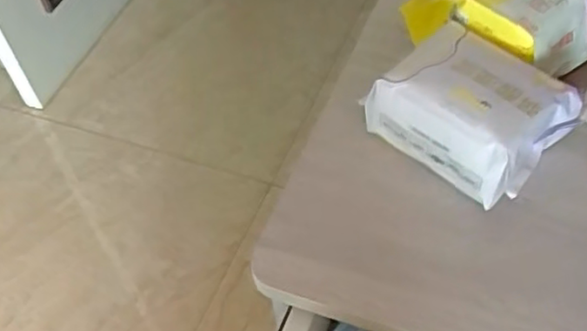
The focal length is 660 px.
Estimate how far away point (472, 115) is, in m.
0.426
